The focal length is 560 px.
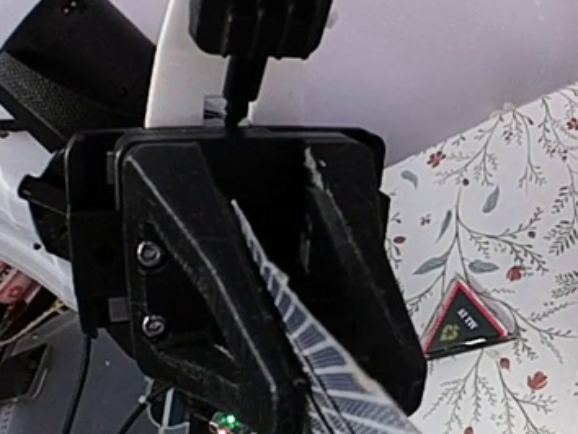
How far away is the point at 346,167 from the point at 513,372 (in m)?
0.214

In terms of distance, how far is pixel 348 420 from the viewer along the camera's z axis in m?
0.087

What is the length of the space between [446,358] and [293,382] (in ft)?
0.869

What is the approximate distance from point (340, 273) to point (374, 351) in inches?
0.95

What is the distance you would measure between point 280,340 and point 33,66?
0.173m

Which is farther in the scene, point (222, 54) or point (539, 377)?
point (539, 377)

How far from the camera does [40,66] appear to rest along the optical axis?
20.9 cm

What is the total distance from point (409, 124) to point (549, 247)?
23.1cm

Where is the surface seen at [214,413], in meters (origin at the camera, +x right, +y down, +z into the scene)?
(-0.061, 0.152, 0.416)

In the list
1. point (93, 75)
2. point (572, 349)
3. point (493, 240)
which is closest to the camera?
point (93, 75)

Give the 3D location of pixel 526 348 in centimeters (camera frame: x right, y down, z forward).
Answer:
(13.9, 7.7, 30.1)

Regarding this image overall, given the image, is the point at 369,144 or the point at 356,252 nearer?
the point at 356,252

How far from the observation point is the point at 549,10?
44.2 centimetres

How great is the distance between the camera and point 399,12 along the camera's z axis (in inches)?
18.33

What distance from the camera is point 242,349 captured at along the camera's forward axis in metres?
0.103

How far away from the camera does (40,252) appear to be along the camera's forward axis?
13.39 inches

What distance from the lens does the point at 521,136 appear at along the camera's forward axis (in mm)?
420

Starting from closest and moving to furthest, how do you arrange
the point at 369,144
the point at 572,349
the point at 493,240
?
the point at 369,144
the point at 572,349
the point at 493,240

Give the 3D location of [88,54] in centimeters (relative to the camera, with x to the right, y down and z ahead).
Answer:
(-8.1, -6.5, 20.9)

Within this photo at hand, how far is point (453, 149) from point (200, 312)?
36.5 cm

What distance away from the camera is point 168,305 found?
0.478 ft

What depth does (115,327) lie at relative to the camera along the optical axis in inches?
6.63
